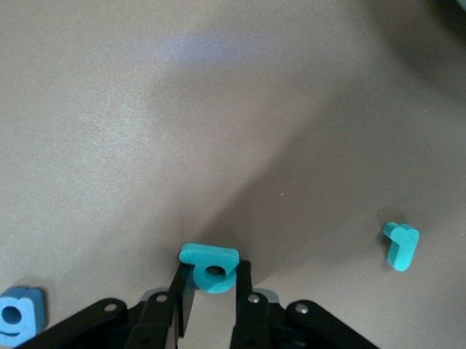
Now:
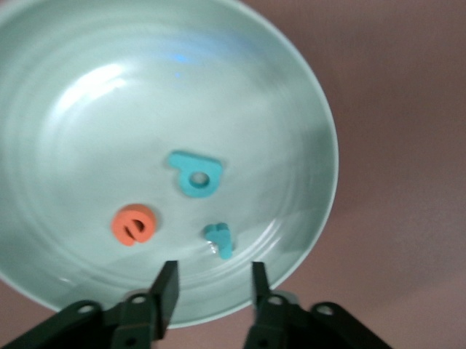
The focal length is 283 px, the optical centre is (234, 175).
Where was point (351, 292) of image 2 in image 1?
out of view
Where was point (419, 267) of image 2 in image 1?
out of view
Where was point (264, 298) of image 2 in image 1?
on the gripper
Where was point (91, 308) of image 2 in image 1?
on the gripper
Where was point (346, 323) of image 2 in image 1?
on the gripper
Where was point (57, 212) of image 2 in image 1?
out of view
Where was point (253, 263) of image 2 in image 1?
on the gripper
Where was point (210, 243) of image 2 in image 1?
out of view
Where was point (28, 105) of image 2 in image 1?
out of view
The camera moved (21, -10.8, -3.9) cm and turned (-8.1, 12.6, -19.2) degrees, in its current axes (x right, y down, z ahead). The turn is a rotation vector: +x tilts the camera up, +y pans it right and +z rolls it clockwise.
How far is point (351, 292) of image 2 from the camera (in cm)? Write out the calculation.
Same point in image 1: out of view, so can't triangulate
Depth ≈ 23.7 cm
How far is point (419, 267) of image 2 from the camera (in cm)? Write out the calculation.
Same point in image 1: out of view, so can't triangulate
Depth ≈ 23.5 cm
